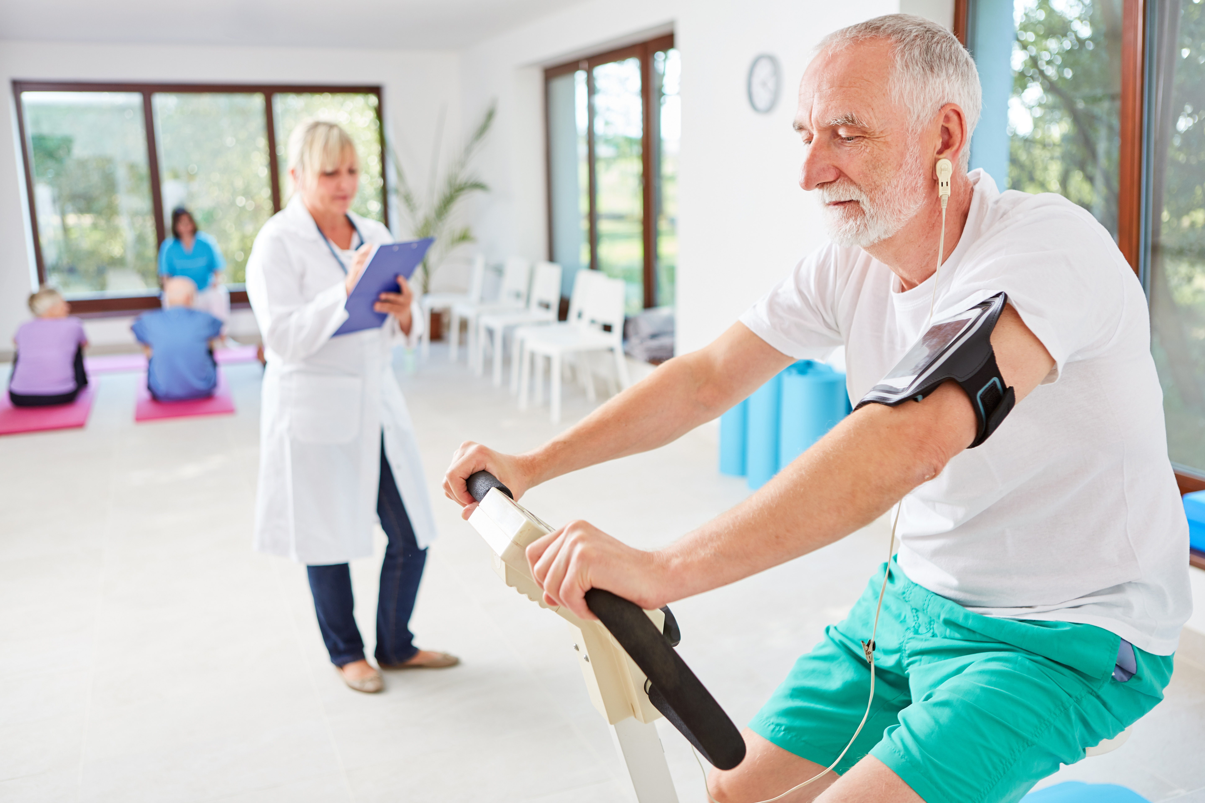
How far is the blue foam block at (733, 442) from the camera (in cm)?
435.9
